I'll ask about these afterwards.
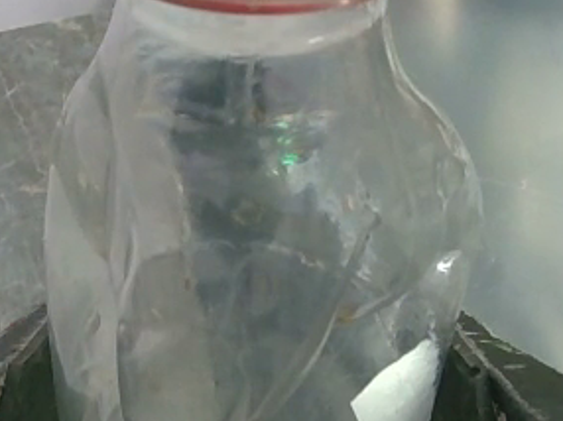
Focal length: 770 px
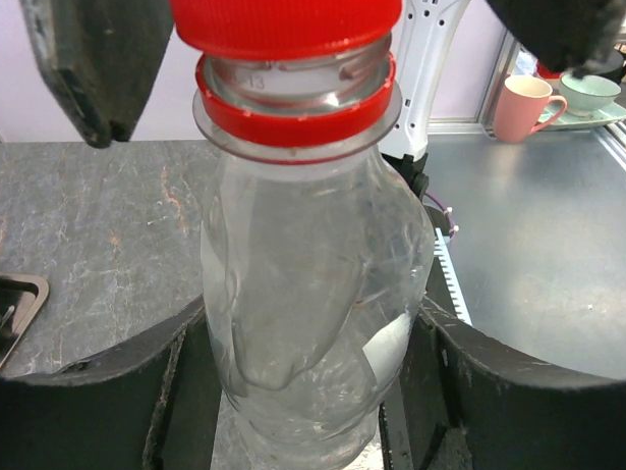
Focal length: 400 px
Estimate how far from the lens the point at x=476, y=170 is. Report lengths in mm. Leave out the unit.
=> 719
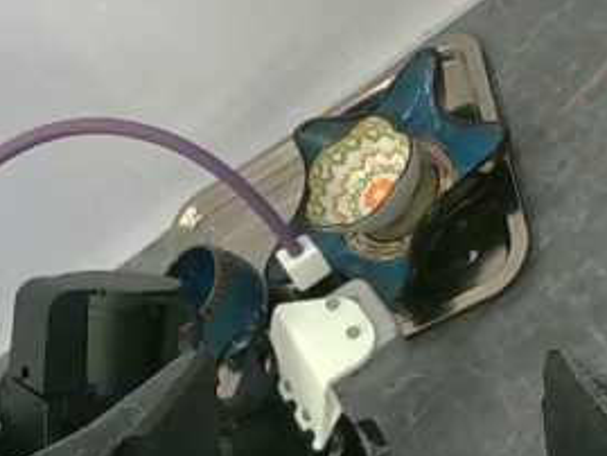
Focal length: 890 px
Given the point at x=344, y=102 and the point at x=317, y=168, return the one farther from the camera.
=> point at x=344, y=102
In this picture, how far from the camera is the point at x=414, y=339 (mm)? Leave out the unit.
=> 605
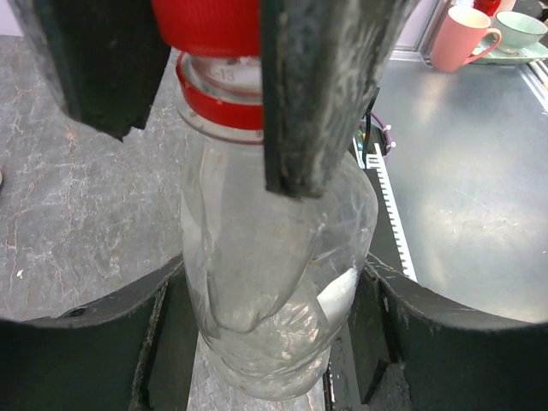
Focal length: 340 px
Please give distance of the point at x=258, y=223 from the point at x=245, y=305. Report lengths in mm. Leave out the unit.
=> 19
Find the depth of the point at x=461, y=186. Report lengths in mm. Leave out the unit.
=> 533
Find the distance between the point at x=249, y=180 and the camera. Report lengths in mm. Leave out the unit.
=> 73
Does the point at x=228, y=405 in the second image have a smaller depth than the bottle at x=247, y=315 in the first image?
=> no
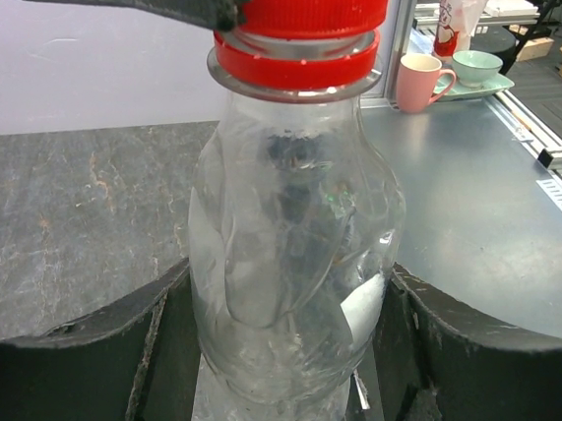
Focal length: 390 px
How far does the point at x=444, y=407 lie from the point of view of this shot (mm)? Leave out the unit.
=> 68
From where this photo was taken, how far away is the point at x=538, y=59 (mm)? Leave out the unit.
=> 2884
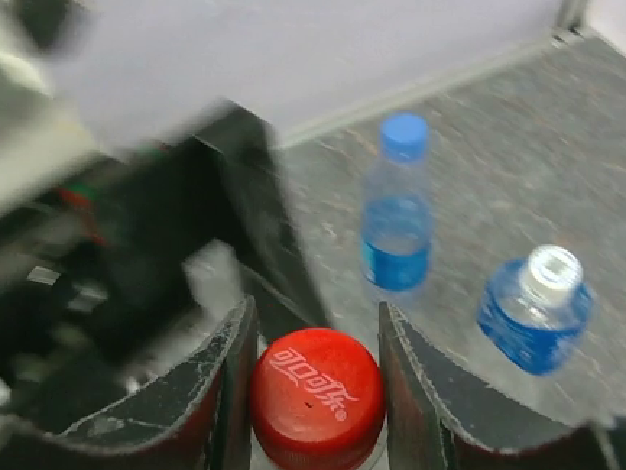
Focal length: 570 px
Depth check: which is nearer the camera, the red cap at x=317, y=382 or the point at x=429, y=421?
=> point at x=429, y=421
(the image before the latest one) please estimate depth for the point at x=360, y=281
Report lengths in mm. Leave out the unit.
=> 92
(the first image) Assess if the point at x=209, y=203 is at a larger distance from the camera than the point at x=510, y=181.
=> no
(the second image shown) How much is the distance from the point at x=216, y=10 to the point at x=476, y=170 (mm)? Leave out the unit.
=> 739
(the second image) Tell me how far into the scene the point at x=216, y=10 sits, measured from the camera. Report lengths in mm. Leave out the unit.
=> 53
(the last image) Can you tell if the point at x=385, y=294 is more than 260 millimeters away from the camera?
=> yes
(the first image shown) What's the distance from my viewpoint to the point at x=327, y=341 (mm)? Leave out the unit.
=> 89
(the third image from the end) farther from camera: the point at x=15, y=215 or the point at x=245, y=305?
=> point at x=15, y=215
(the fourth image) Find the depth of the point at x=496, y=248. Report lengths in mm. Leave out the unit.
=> 471
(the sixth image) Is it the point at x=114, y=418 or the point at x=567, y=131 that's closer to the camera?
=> point at x=114, y=418
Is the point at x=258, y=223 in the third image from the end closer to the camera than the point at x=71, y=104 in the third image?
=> yes
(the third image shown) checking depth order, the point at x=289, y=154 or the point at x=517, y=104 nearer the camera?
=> point at x=517, y=104
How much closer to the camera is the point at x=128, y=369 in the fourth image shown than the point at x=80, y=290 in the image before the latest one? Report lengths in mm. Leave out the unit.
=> 458
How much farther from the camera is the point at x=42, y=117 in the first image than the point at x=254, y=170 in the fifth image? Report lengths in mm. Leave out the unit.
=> 609
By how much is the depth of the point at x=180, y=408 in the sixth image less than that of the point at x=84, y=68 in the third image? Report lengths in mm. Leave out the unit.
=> 696
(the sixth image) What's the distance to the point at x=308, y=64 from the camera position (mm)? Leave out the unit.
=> 701
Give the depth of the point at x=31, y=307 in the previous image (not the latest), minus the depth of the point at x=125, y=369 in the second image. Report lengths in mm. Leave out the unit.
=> 439
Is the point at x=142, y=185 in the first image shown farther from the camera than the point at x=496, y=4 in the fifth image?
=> no
